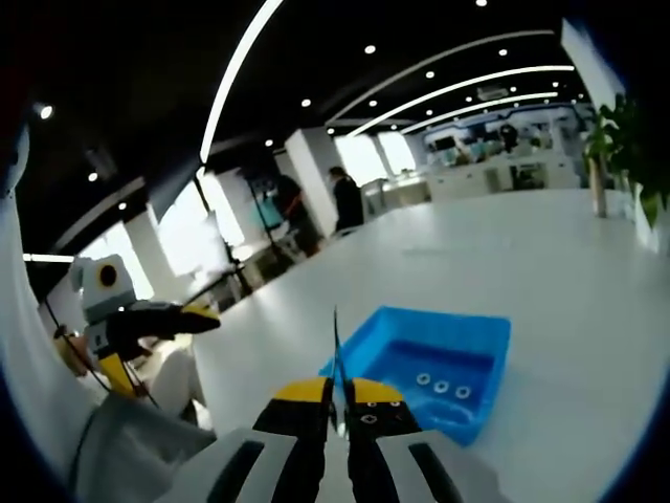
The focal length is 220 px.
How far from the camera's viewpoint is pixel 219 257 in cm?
85.4

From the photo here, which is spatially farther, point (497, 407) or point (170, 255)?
point (170, 255)

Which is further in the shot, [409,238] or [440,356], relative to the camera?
[409,238]

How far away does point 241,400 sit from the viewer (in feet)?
0.915

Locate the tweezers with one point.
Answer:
(337, 358)

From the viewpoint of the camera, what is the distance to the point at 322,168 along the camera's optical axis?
384.7cm

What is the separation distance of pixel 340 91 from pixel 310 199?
223.7cm

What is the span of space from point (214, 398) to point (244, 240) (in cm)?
407.6

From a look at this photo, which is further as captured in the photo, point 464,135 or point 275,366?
point 464,135

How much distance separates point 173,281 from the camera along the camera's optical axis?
124.24 inches

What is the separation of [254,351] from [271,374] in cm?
10.3

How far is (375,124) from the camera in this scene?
4372 millimetres

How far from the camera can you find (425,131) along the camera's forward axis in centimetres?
456.0

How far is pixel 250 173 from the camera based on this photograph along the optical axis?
5.723ft

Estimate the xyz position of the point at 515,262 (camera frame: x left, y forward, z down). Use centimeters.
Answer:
(-33.3, 31.6, -1.5)

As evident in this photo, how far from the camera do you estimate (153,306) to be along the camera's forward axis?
18.8 cm

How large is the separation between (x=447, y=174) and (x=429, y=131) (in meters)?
3.424

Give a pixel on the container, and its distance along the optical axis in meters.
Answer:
[477,335], 0.195 meters

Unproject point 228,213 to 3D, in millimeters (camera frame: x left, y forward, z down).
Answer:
(2071, 3788, -1096)
